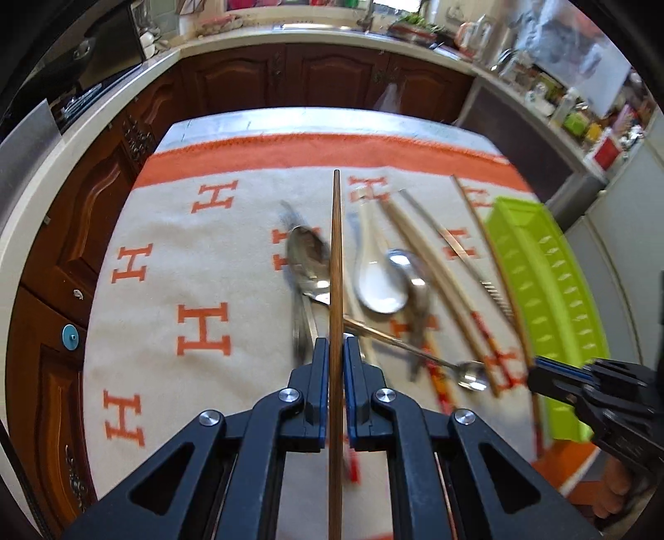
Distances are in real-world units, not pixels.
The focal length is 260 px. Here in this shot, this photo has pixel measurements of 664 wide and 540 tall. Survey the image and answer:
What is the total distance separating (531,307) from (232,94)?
982 millimetres

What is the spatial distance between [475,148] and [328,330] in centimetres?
47.0

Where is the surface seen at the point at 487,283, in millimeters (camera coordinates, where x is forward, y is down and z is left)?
(237, 2, -167)

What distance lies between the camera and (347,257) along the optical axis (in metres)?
0.231

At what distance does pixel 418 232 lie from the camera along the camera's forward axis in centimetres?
25.6

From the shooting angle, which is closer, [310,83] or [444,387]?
[444,387]

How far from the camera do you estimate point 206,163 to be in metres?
0.276

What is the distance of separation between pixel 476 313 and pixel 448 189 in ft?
0.590

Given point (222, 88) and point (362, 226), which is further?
point (222, 88)

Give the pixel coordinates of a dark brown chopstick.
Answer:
(336, 258)

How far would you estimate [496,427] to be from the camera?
167mm

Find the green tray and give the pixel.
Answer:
[556, 299]

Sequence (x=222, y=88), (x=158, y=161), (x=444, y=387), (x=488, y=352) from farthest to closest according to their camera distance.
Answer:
(x=222, y=88) → (x=158, y=161) → (x=488, y=352) → (x=444, y=387)

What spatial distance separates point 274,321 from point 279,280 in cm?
3.6

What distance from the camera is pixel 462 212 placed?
286mm

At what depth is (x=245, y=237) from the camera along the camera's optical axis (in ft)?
0.750

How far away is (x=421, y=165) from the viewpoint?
0.321 m

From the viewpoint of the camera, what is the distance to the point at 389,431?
6.6 cm

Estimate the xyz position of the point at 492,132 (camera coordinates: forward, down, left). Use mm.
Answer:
(680, -548, -595)
